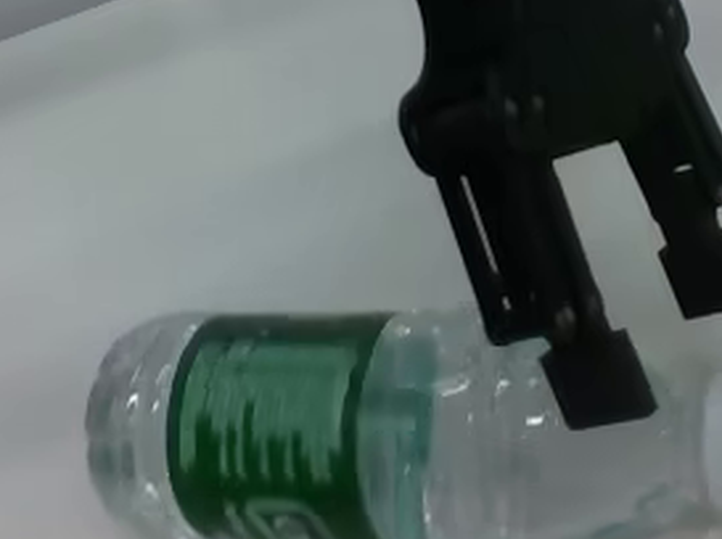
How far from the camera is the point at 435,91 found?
0.338 metres

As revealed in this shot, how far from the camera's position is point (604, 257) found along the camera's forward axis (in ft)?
1.678

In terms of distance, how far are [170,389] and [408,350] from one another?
64mm

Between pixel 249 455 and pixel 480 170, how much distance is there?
10.1cm

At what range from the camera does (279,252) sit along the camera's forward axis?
22.52 inches

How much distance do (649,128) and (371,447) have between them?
0.099 metres

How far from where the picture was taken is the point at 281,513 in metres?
0.392

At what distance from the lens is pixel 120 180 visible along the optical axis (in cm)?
65.8

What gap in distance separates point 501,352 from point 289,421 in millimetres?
53

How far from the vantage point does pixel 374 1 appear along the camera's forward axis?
2.468ft

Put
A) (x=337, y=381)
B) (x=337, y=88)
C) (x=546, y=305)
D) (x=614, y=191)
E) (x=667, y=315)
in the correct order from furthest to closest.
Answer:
(x=337, y=88)
(x=614, y=191)
(x=667, y=315)
(x=337, y=381)
(x=546, y=305)

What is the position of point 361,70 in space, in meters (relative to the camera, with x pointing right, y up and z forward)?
(0.000, 0.086, 0.688)

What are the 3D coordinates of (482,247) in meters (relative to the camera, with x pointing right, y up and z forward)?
(0.026, 0.005, 0.343)

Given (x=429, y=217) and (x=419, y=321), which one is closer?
(x=419, y=321)

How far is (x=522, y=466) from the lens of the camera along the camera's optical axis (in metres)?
0.375

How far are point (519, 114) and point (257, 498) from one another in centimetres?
12.4

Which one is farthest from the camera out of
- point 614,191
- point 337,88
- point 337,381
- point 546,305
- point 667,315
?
point 337,88

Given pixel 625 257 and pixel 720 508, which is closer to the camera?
pixel 720 508

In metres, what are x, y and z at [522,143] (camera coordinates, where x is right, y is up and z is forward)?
(0.033, 0.026, 0.325)

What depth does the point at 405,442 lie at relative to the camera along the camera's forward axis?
37.7 centimetres

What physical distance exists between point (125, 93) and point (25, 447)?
261mm

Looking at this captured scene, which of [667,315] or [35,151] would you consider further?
[35,151]

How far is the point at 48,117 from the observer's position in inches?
28.83
